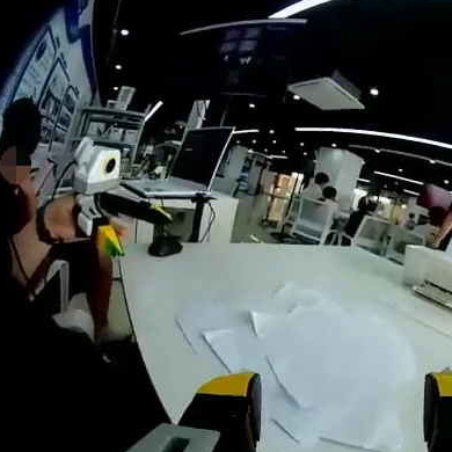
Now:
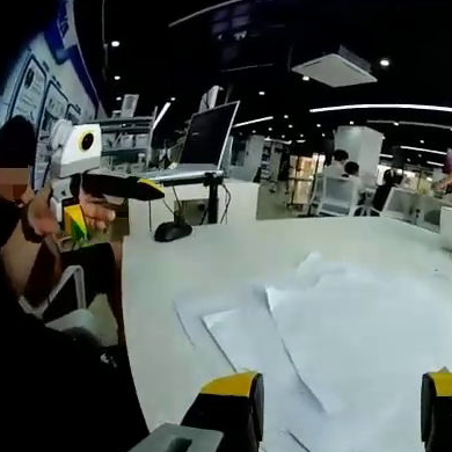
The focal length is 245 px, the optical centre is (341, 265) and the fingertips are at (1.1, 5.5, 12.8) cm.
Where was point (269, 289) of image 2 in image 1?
[253, 312]
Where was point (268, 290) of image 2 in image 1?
[253, 313]
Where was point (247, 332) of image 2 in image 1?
[237, 347]
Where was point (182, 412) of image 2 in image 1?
[180, 412]
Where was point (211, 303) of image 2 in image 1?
[205, 321]
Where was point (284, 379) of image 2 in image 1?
[269, 385]
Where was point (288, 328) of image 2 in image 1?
[271, 347]
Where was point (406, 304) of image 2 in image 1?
[365, 333]
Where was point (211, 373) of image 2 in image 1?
[214, 378]
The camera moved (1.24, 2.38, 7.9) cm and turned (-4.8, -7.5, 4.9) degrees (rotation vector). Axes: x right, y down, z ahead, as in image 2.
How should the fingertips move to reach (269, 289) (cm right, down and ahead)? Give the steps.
Match in image 1: (253, 312)
Lens distortion: too large to triangulate
Estimated depth ≈ 32.1 cm
Right of the camera ≈ -9.8 cm
Down from the camera ≈ 3.2 cm
From the fingertips = (right, down, depth) − fingertips = (-9.8, 3.2, 32.1) − (1.1, 5.5, 12.8) = (-10.9, -2.3, 19.3) cm
Would closing now pinch that exact spot? no
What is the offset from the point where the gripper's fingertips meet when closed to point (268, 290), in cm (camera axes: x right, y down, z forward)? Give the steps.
Match in image 1: (253, 313)
Lens distortion: too large to triangulate
Estimated depth ≈ 31.8 cm
Right of the camera ≈ -9.9 cm
Down from the camera ≈ 3.4 cm
From the fingertips = (right, down, depth) − fingertips = (-9.9, 3.4, 31.8) − (1.1, 5.5, 12.8) = (-11.0, -2.1, 19.0) cm
Would closing now pinch that exact spot? no
